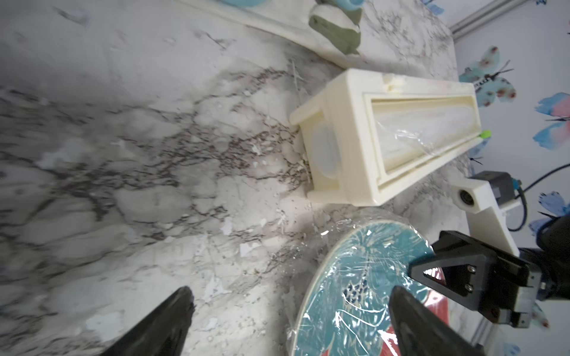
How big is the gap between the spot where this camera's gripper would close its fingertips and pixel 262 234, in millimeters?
80

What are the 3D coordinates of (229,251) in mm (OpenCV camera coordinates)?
(-45, 51, 155)

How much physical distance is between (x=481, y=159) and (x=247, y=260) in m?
0.751

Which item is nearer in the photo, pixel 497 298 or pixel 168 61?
pixel 168 61

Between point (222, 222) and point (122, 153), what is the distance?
0.076 meters

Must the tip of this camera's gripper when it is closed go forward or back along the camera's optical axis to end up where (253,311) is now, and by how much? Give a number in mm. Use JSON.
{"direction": "forward", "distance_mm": 66}

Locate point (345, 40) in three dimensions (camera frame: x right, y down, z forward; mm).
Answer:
(72, -164, 247)

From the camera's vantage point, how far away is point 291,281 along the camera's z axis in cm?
18.5

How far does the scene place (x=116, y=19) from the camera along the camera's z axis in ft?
0.418

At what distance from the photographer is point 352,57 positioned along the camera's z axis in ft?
0.894

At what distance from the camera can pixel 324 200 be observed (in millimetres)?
184

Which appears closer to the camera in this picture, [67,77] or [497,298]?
[67,77]

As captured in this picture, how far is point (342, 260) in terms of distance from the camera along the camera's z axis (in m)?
0.193

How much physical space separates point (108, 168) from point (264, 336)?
16.1 cm

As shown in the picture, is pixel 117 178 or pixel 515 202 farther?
pixel 515 202

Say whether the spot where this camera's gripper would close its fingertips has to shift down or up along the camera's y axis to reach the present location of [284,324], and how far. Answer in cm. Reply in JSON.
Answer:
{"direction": "down", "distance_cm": 6.8}

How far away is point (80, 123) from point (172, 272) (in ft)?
0.323

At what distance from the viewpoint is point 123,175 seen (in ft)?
0.402

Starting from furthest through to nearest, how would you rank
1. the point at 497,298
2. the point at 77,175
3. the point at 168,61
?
1. the point at 497,298
2. the point at 168,61
3. the point at 77,175

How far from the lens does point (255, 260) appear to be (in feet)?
0.547

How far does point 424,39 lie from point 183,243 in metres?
0.579

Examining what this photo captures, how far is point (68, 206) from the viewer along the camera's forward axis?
4.27 inches

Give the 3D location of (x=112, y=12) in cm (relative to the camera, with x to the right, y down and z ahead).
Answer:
(-11.1, -10.1, 12.7)

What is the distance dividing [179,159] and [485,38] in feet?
2.765

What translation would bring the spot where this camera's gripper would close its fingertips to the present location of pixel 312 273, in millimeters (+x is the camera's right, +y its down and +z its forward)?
(25, 35, 104)

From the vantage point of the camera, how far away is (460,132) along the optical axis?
0.270m

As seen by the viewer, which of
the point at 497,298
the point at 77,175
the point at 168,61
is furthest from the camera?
the point at 497,298
